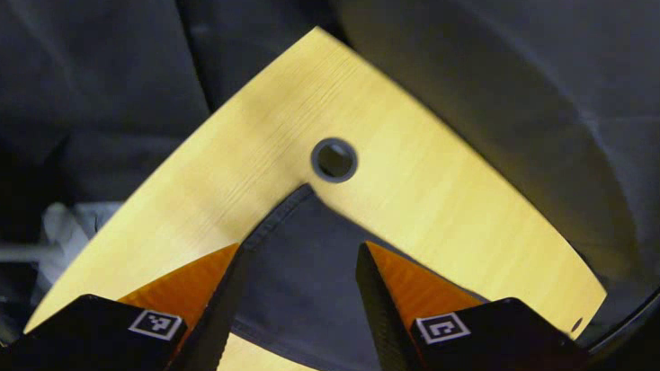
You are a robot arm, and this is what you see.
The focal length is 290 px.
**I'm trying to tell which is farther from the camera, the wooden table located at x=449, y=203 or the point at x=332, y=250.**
The wooden table located at x=449, y=203 is more distant.

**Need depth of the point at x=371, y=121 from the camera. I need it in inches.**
13.0 inches from the camera.

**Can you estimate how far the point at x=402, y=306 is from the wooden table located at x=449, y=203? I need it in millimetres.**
Best guess: 278 millimetres.

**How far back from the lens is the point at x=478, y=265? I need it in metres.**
Depth: 0.347 metres.

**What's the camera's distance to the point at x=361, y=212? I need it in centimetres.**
I'd estimate 31.1 centimetres.

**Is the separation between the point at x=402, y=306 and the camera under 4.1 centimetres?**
no

